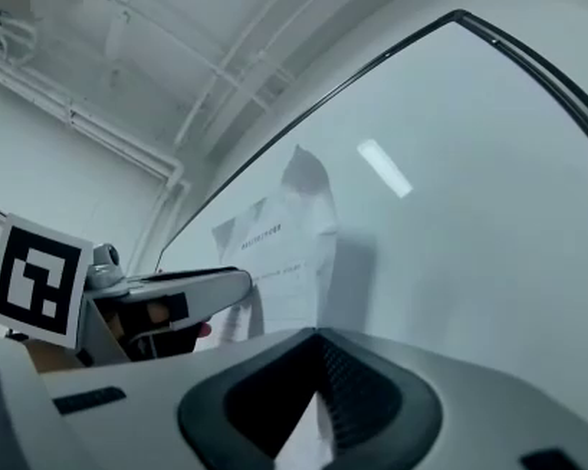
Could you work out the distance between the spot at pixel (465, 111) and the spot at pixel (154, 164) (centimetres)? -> About 273.6cm, straight-line.
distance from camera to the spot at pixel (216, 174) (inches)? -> Estimated at 104.0in.
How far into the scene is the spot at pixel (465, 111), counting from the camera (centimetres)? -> That's 10.9cm.
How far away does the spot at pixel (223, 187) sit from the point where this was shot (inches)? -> It's 18.2in away.
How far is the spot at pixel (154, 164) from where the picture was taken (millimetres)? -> Depth: 2156mm.
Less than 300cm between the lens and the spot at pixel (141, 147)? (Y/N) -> Y
